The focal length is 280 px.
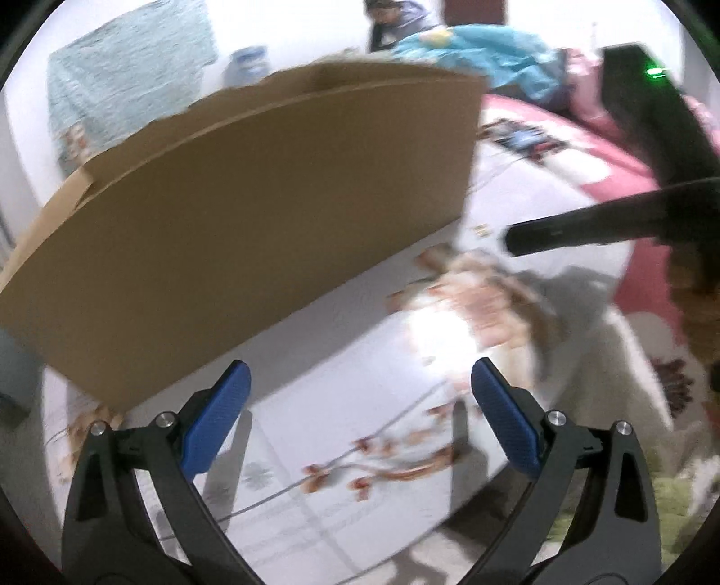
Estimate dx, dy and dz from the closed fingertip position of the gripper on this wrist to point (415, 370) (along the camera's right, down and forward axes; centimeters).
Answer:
(2.7, 0.7, 0.1)

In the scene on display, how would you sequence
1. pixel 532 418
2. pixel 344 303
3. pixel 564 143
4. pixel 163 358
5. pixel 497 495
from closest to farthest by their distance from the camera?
pixel 532 418
pixel 497 495
pixel 163 358
pixel 344 303
pixel 564 143

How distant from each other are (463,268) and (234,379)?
0.486 feet

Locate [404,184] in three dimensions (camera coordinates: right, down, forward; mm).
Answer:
(23, -55, 141)

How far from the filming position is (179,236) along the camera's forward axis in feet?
0.274

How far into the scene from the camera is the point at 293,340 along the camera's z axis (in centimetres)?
14.6

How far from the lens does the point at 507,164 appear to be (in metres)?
0.242

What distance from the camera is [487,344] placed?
0.137 metres

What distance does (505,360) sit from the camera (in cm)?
12.9

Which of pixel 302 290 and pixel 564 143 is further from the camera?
pixel 564 143

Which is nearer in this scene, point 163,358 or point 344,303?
point 163,358

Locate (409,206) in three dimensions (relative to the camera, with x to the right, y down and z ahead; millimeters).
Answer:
(28, -48, 158)

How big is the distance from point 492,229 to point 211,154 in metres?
0.194

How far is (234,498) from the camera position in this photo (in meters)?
0.090

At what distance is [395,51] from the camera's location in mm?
625

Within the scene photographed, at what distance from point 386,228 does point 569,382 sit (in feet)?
0.463

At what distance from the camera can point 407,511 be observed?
3.43 inches

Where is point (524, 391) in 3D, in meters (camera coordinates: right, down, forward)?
(0.056, 0.036, 0.079)

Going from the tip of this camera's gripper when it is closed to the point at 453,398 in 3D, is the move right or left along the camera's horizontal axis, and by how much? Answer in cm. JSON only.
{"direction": "right", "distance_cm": 4.4}

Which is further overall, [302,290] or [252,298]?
[302,290]

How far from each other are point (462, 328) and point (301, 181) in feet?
0.365

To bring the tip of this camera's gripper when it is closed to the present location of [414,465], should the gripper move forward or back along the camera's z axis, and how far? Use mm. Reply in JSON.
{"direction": "back", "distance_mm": 30}

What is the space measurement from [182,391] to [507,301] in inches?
7.92

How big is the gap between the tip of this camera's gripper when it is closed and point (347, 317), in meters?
0.031

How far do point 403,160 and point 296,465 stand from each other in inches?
6.14

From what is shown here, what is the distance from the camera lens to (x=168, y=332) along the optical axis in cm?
10.5

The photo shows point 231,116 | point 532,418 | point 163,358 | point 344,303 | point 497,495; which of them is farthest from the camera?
point 231,116
